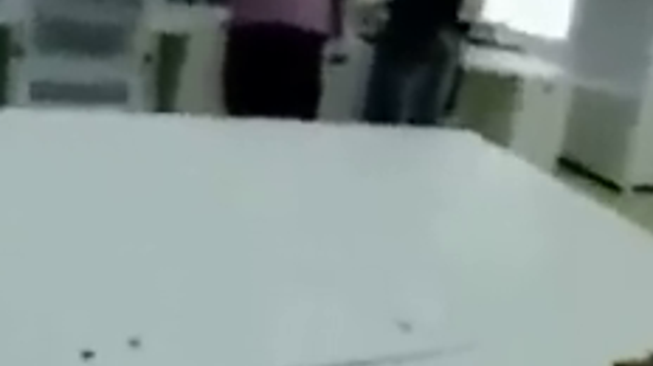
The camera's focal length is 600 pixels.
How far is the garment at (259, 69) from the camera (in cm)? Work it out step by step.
Real size ≈ 34.9 cm
Edges: (223, 68), (321, 73)
Size in the image = √((321 - 223)² + (73 - 68)²) = 98 px
Distance = focal length × real size / size in the image = 600 × 34.9 / 98 = 213.7 cm
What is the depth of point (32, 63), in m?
1.945
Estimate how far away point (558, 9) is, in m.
4.783
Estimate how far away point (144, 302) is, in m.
0.408
